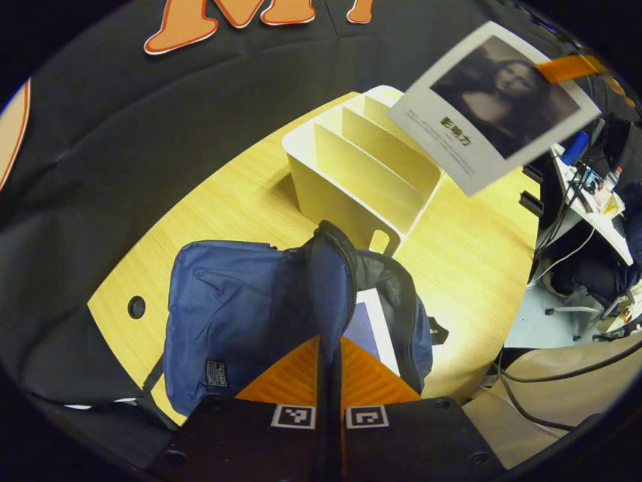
**Give the range difference of the point at (325,355) relative to the point at (242,406). Answer in centimetres. Just the number.**
4.8

**what is distance of the point at (448,269) to the camera
Answer in centimetres. Just the number.**
40.9

**What's the depth to the point at (222,319)? Answer in centimetres. Just the number.**
28.8

**Tell me if the point at (257,112) is beyond 20cm from the camera.**
Yes

**Judge whether the point at (216,384) lies more than 10cm away from the camera.**
Yes

**At what distance from the camera does the point at (162,100) appear? Answer in centimetres. Just the number.**
26.5

